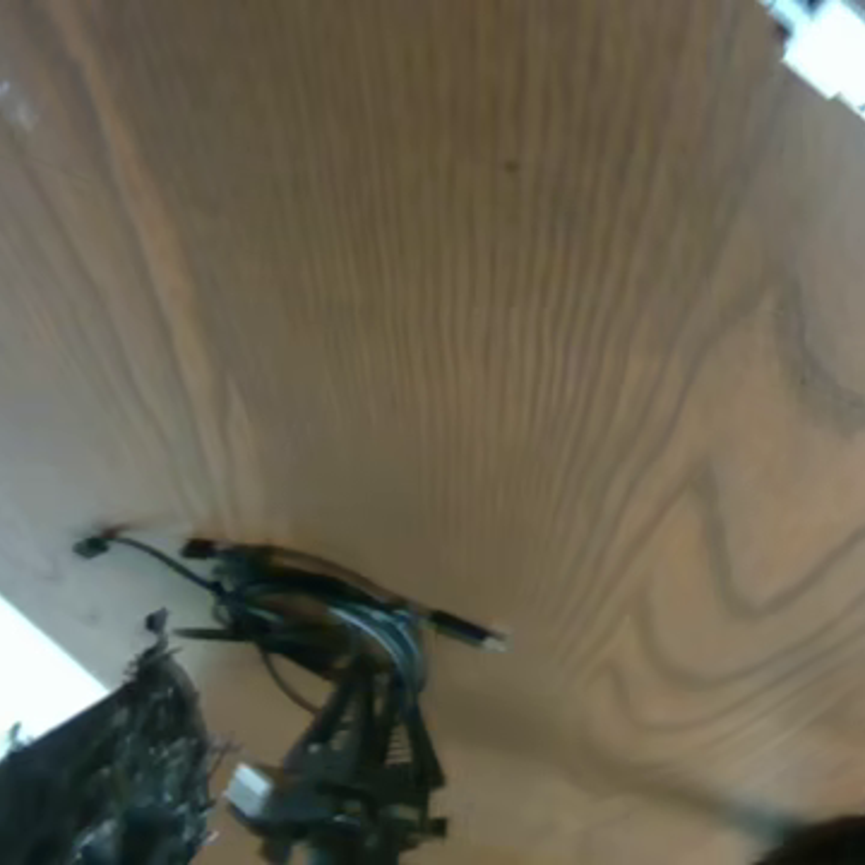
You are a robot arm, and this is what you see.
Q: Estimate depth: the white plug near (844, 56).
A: Measured from the camera, the white plug near (844, 56) is 15.2 cm away.
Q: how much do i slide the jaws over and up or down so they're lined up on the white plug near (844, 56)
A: Getting the TCP in line with the white plug near (844, 56) takes 5.8 cm to the right and 7.5 cm up.
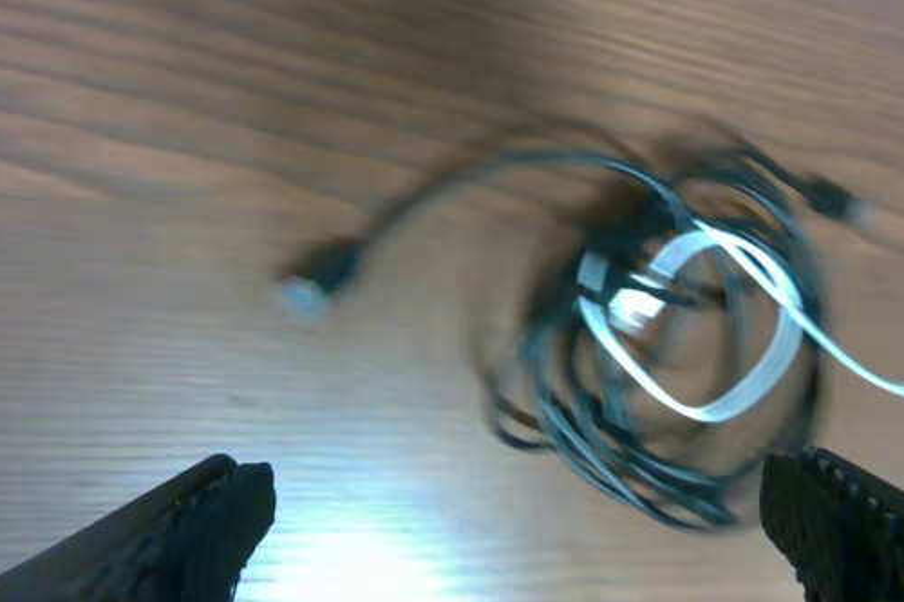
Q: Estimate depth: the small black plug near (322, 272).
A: Measured from the camera, the small black plug near (322, 272) is 22.2 cm away.
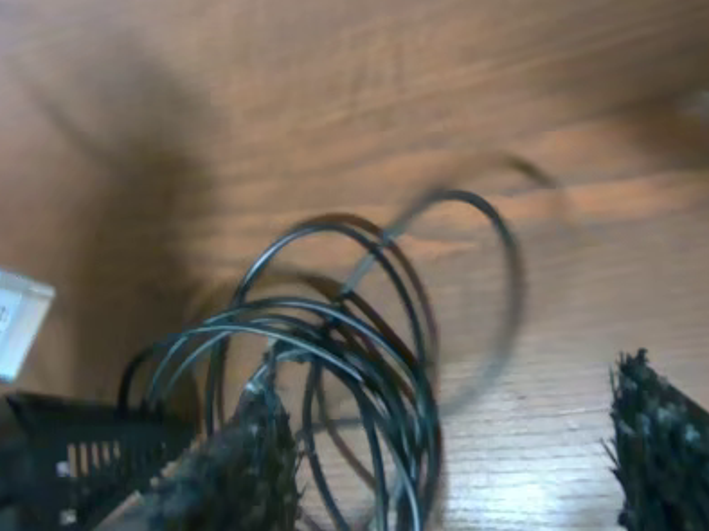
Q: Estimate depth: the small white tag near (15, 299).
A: Measured from the camera, the small white tag near (15, 299) is 23.4 cm away.
